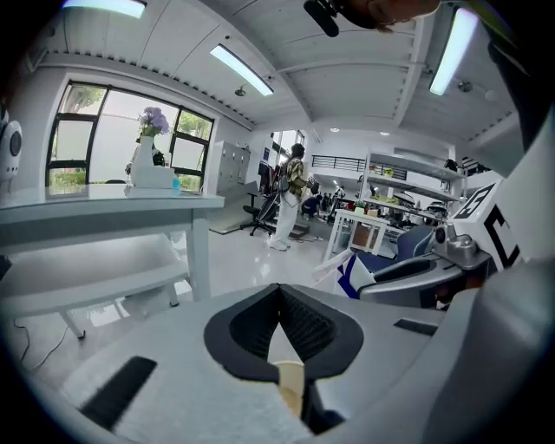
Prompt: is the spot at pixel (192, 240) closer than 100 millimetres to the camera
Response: No.

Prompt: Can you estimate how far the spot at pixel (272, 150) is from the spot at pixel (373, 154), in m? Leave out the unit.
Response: 3.813

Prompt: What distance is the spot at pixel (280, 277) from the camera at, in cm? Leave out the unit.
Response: 129.7

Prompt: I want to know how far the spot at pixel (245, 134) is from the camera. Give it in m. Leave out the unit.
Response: 3.566

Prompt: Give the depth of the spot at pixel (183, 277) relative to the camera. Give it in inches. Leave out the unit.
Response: 12.0

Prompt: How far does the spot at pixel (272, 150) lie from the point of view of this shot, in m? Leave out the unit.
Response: 4.819

